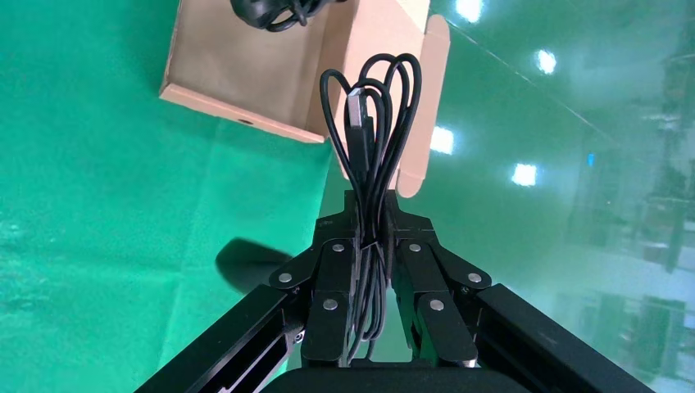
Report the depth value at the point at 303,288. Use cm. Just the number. 10.2
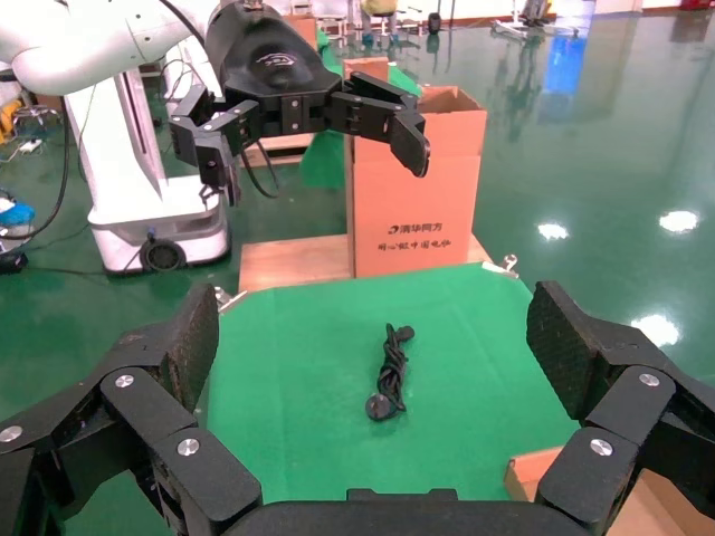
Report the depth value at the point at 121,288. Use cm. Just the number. 207.9
